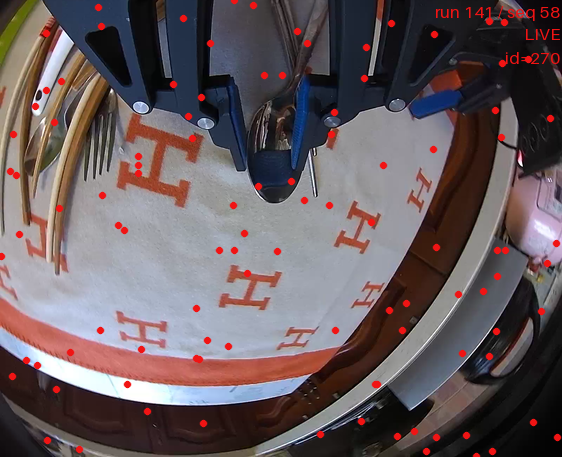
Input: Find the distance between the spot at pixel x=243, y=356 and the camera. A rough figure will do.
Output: I'd estimate 0.21 metres.
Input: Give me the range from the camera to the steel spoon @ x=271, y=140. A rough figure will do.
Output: Depth: 0.11 metres.
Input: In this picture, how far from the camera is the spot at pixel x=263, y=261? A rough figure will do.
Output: Close to 0.16 metres.
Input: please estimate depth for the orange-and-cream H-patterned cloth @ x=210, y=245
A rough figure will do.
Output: I'd say 0.14 metres.
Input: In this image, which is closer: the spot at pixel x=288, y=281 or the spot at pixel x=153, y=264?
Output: The spot at pixel x=153, y=264 is closest.
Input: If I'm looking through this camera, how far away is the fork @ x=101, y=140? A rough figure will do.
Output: Approximately 0.09 metres.
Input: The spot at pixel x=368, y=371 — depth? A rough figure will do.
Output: 0.31 metres.
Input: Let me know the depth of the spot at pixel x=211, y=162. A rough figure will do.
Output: Roughly 0.12 metres from the viewpoint.
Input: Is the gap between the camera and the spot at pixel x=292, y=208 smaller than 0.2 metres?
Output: yes
